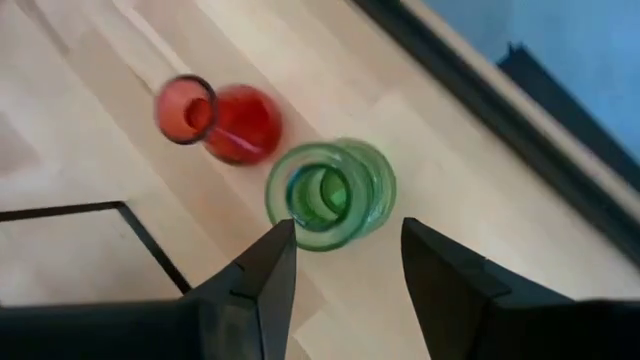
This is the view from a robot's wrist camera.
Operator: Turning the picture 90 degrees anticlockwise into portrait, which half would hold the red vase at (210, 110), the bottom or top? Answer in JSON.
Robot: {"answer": "bottom"}
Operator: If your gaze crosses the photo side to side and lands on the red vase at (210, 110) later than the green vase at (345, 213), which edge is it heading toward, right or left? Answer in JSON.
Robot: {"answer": "left"}
